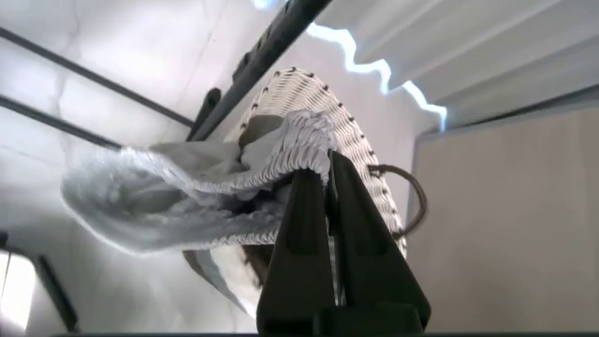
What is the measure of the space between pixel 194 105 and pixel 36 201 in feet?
1.418

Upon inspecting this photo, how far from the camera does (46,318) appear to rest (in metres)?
0.453

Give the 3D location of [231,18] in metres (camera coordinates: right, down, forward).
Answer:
(-0.211, -0.485, 0.970)

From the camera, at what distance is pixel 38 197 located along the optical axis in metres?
0.665

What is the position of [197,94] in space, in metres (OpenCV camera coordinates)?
(-0.291, -0.218, 0.879)

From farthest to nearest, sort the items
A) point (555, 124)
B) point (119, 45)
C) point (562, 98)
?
point (562, 98), point (555, 124), point (119, 45)

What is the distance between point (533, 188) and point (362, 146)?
0.690 meters

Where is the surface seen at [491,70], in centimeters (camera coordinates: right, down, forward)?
(70.2, -35.5, 108.4)

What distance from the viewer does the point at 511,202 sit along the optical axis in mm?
941

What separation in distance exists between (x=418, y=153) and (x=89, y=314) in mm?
1222

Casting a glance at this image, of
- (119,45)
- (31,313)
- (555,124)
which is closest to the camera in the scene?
(31,313)

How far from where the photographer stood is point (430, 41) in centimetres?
103.6

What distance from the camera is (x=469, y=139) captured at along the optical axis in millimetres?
1133

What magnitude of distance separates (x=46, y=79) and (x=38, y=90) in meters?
0.032

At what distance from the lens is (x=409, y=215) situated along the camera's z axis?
1204mm

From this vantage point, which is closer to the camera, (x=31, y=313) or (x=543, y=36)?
(x=31, y=313)

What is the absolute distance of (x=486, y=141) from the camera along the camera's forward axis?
42.54 inches

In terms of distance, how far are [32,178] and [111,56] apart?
13.83 inches

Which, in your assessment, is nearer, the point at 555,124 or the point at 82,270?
the point at 82,270

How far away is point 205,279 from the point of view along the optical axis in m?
0.798

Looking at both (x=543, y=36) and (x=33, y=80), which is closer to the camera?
(x=33, y=80)

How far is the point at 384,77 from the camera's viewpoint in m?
1.258

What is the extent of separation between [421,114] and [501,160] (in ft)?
1.416
